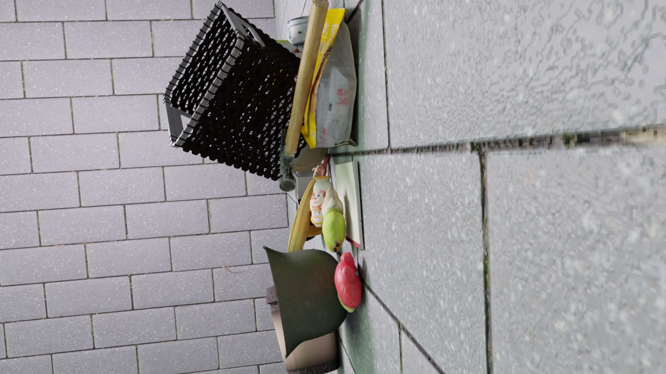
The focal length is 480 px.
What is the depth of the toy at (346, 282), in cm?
84.4
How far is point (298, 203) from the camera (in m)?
1.314
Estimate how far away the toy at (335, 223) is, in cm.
90.0
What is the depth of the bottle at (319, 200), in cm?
102.0
